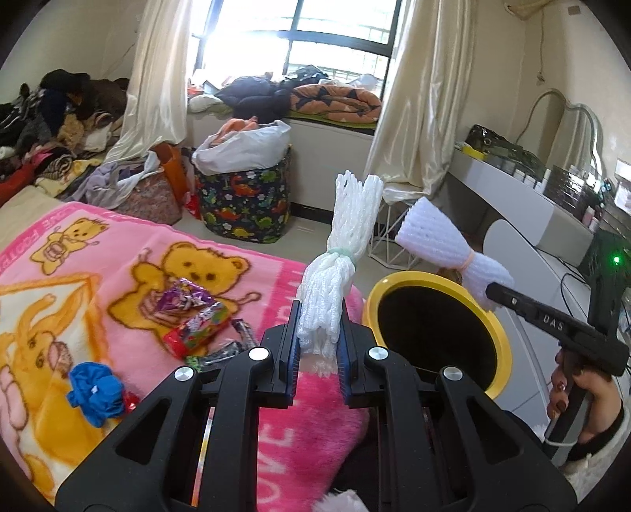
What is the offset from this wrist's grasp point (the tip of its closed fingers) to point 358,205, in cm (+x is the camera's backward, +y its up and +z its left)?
(-0.3, 6.0, -2.5)

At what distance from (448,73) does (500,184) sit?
66.1cm

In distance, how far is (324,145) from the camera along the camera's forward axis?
53.37 inches

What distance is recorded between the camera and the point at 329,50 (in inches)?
62.47

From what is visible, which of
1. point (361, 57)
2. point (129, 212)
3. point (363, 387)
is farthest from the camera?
point (361, 57)

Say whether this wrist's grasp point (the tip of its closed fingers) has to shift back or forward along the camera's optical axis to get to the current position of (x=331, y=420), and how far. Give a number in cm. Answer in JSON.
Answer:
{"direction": "forward", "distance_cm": 8.7}

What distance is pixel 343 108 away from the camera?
123.3cm

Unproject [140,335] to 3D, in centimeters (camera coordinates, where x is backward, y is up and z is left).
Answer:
(-23.3, -10.7, 22.0)

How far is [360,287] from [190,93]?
5.701 feet

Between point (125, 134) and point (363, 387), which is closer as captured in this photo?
point (363, 387)

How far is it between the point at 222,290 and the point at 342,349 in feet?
0.990

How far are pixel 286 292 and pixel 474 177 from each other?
1.015 metres

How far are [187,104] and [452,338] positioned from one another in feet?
6.104

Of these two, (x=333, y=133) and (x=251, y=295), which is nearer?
(x=251, y=295)

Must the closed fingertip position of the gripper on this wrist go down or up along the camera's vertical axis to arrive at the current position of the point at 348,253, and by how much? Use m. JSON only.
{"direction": "up", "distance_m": 0.033}

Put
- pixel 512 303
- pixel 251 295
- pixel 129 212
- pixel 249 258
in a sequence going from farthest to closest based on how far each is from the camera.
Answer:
pixel 129 212, pixel 249 258, pixel 251 295, pixel 512 303

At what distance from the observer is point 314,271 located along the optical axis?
0.121 metres

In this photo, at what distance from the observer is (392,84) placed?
97.0 cm

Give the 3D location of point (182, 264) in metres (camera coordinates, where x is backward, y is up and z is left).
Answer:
(-0.347, -0.022, 0.212)

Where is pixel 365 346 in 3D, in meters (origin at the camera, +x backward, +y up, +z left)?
(-0.084, -0.035, -0.018)

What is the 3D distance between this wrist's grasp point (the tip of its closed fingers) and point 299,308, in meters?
0.027

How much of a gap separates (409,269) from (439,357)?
977 millimetres

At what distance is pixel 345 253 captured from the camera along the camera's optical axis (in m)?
0.127

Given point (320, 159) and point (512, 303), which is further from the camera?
point (320, 159)

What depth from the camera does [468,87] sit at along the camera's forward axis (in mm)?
956

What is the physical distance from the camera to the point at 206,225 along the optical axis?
131.3 centimetres

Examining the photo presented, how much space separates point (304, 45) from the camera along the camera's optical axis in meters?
1.577
